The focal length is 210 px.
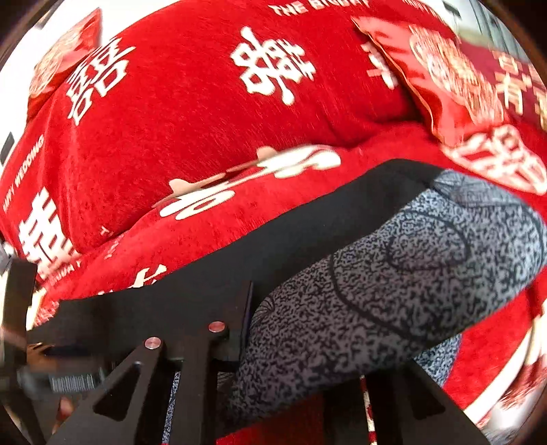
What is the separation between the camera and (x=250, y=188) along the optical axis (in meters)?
0.356

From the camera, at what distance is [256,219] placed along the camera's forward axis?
261mm

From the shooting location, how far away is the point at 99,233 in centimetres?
44.7

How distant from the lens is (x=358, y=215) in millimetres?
150

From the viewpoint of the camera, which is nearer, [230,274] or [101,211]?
[230,274]

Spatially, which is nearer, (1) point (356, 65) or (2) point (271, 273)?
(2) point (271, 273)

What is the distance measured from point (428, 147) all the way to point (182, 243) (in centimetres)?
46.7

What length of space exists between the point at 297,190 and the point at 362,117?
0.279m

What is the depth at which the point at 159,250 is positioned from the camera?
0.928 ft

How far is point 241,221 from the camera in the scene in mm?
269

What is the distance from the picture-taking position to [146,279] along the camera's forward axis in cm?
23.6

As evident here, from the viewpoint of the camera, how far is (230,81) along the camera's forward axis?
0.334 meters

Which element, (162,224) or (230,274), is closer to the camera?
(230,274)

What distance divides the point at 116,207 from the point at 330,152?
0.496 m

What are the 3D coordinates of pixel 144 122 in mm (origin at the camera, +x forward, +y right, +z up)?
(340, -260, 232)

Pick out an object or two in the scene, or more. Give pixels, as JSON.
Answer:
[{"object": "red cushion", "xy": [455, 79]}]

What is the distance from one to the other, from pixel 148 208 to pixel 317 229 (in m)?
0.430

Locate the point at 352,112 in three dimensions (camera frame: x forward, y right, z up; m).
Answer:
(0.380, 0.184, 0.266)
